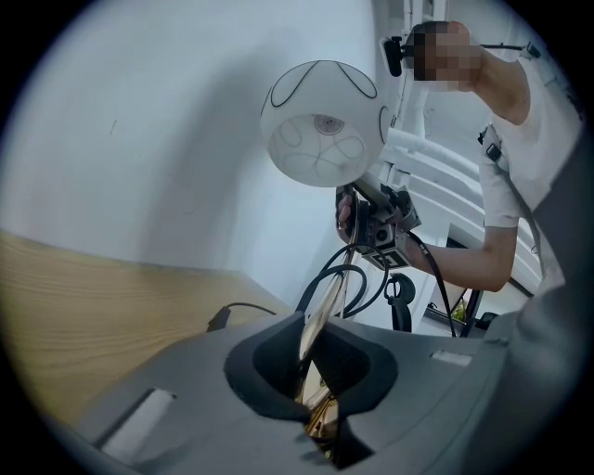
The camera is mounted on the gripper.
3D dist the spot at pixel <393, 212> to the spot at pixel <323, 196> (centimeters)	71
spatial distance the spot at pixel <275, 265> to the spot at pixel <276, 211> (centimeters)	27
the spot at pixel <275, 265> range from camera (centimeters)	64
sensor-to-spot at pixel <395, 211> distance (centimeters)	20
